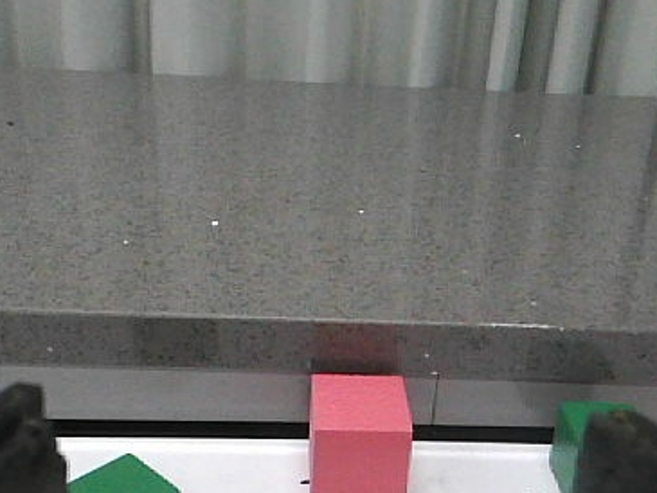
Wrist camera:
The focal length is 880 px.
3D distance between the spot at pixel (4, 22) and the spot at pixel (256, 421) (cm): 75
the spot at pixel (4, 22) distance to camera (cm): 113
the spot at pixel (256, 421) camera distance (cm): 61
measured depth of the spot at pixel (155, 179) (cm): 79
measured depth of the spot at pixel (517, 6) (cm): 113
